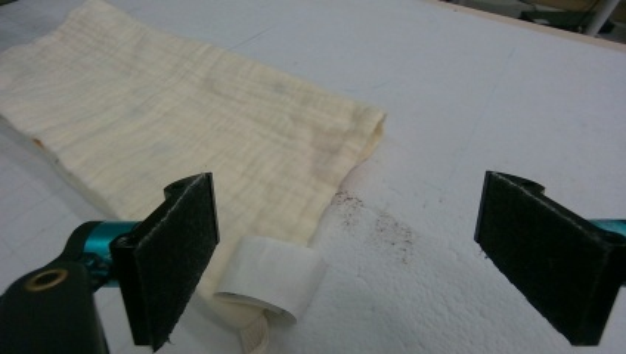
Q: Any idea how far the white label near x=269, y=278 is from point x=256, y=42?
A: Roughly 0.233 m
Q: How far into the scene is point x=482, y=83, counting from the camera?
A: Roughly 0.250 m
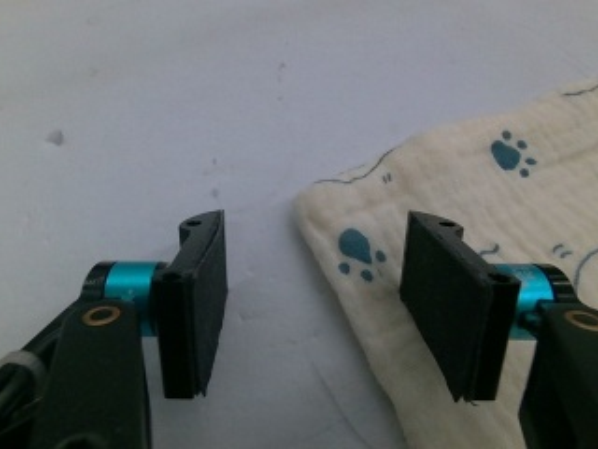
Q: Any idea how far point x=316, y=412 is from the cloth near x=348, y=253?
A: Roughly 0.043 m
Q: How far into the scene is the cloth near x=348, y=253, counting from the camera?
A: Roughly 0.116 m
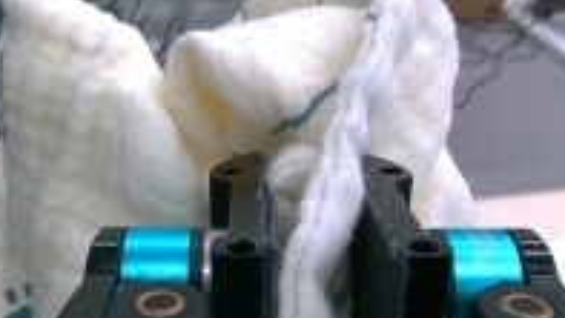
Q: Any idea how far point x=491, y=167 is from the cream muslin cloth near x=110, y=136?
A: Roughly 1.758 m
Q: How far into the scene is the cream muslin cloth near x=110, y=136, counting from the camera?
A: Roughly 0.120 m
